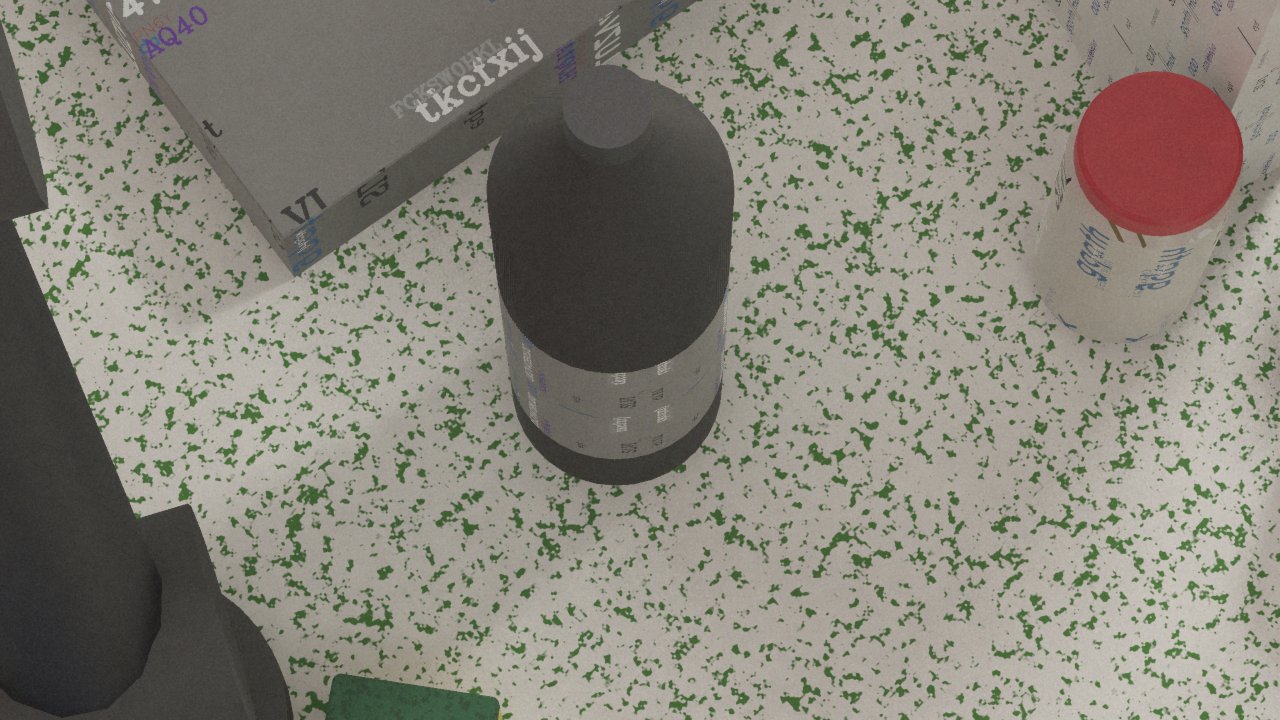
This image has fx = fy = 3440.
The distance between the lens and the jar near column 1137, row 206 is one hundred thirty-one centimetres.
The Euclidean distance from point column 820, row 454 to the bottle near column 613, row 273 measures twenty-six centimetres.
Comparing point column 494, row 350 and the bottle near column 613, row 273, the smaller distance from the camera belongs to the bottle near column 613, row 273.
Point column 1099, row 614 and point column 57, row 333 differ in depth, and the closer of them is point column 57, row 333.
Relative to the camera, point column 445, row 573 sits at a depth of one hundred forty-two centimetres.
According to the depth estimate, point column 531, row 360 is one hundred thirty-one centimetres from the camera.
